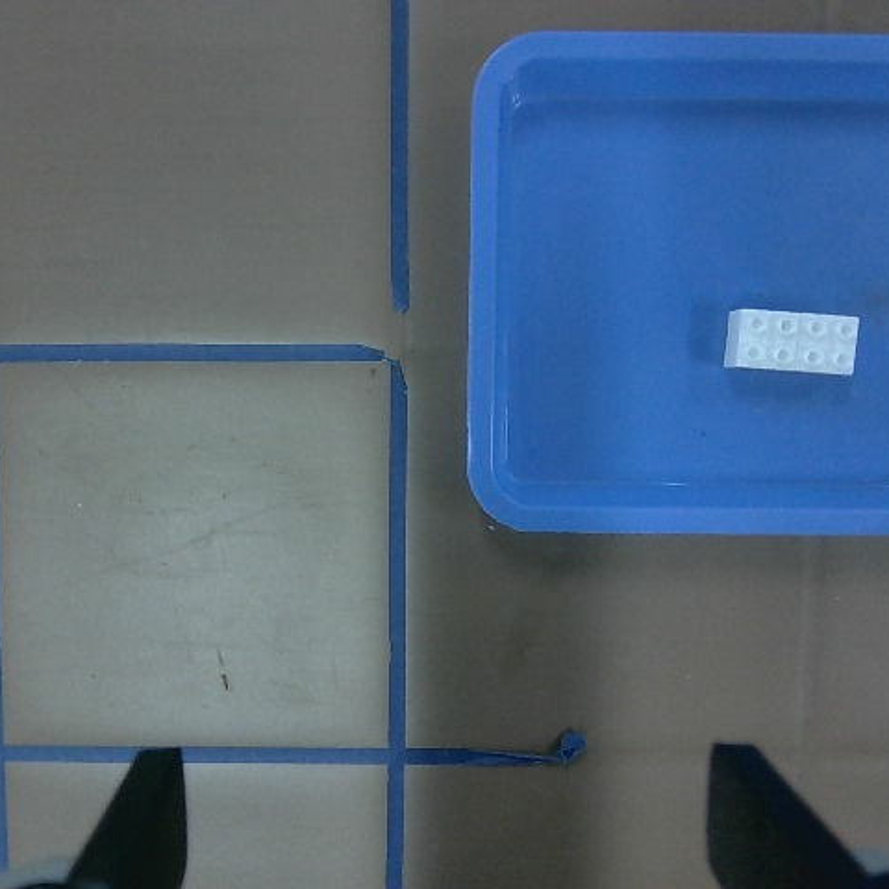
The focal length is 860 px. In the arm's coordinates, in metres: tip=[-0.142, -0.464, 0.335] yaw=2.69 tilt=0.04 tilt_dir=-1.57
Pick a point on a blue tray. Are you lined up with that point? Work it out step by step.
Blue tray: pixel (673, 180)
Where the gripper would land: (416, 503)
Error right in the image ≈ 0.147 m
Error up in the image ≈ 0.183 m
Image right, in the arm's axes = (cos(yaw), sin(yaw)) = (cos(2.69), sin(2.69)) = (-0.900, 0.436)
Image up, in the arm's axes = (-sin(yaw), cos(yaw)) = (-0.436, -0.900)
Move = error right · image right + error up · image up = 0.147 · (-0.900, 0.436) + 0.183 · (-0.436, -0.900) = (-0.212, -0.101) m
New position = tip + move = (-0.142, -0.464) + (-0.212, -0.101) = (-0.354, -0.565) m
Length of the move = √((-0.212)² + (-0.101)²) = 0.235 m
Lined up (within 0.02 m)? 0.235 ≥ 0.02, so no
